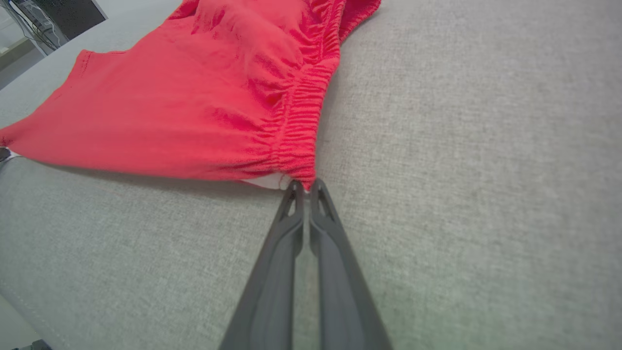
The point at 526,185 — depth in cm? A rough figure will do.

10

Is the point at 397,258 further away from the camera than the point at 326,84? Yes or no?

No.

Can you tell how much farther the camera is from the point at 522,72 than from the point at 455,335 in cm? A rough figure will do.

5

